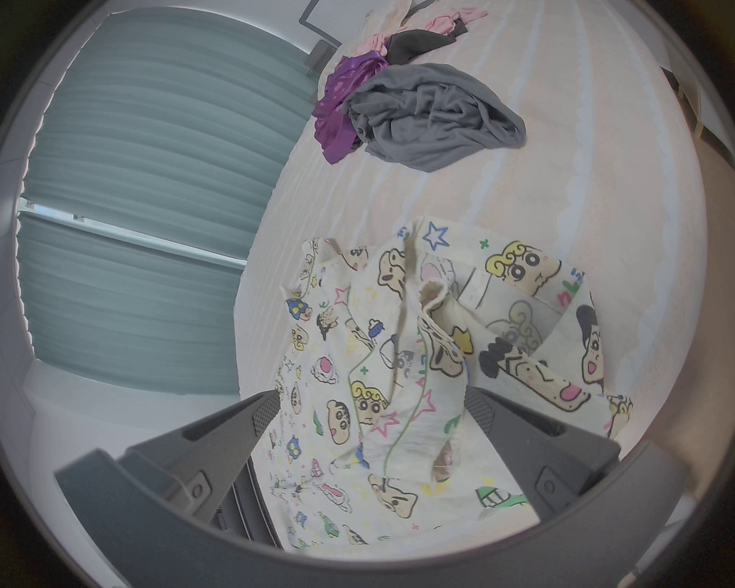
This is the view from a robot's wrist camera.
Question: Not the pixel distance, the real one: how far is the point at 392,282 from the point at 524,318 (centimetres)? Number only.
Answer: 10.8

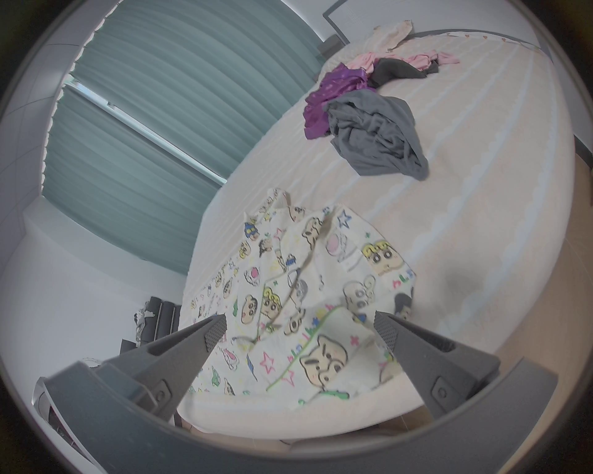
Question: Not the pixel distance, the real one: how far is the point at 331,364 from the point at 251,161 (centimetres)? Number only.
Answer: 104.0

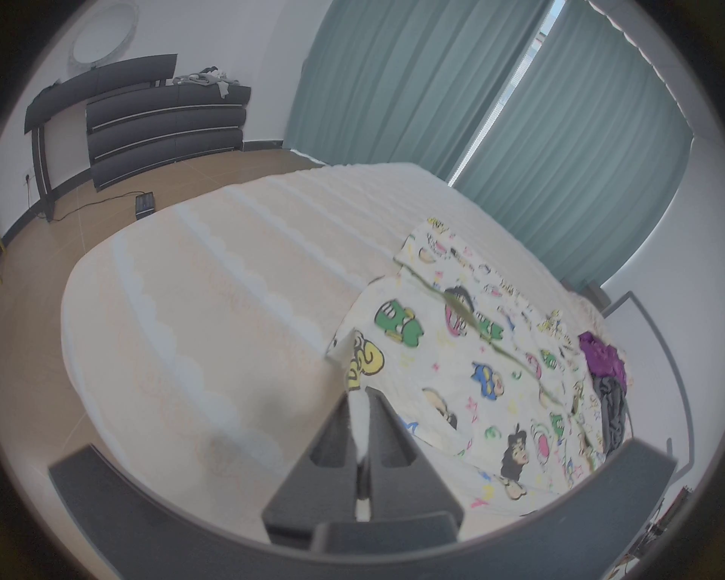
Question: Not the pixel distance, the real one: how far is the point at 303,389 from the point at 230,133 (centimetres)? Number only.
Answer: 190.6

